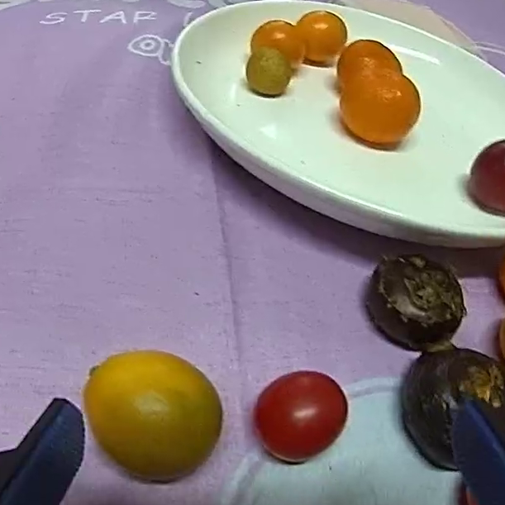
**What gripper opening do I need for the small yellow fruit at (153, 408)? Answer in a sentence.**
Measured across, the small yellow fruit at (153, 408) comes to 0.040 meters.

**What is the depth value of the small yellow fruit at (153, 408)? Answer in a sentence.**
The depth at the small yellow fruit at (153, 408) is 0.132 meters.

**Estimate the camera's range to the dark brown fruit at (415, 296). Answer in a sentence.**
The dark brown fruit at (415, 296) appears at a camera distance of 0.191 meters.

